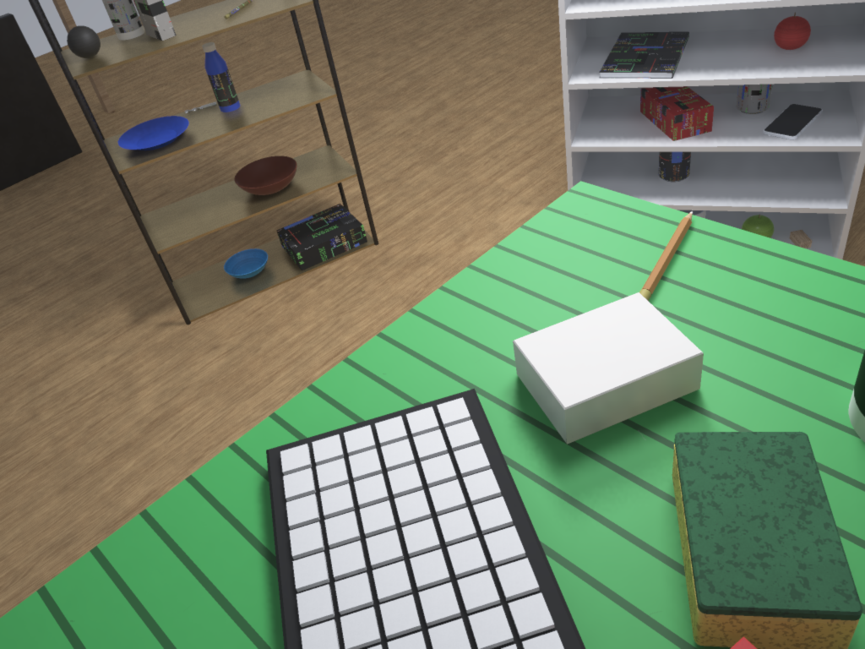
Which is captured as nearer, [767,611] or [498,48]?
[767,611]

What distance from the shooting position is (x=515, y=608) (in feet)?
1.10

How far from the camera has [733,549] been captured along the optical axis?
322 mm

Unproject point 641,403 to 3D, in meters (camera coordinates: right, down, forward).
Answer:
(0.120, 0.045, 0.427)

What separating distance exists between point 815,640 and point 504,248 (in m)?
0.35

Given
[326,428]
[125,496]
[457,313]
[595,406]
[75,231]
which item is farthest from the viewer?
[75,231]

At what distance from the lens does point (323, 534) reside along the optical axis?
38.7 centimetres

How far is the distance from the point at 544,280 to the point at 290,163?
1605mm

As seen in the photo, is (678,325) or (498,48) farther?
(498,48)

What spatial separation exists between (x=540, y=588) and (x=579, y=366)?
5.24 inches

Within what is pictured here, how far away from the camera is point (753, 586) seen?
1.012 ft

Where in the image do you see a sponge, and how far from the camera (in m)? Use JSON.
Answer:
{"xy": [760, 542], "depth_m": 0.323}

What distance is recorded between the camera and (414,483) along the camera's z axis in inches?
15.71

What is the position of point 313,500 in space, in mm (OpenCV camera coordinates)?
(-64, 95, 401)

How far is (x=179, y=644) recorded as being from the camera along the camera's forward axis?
368mm

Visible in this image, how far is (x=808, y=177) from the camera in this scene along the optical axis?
1753mm

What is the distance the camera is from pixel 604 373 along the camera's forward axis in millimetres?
421

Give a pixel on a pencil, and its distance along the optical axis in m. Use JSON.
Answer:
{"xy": [666, 257], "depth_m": 0.528}

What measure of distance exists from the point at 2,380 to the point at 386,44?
7.349 feet
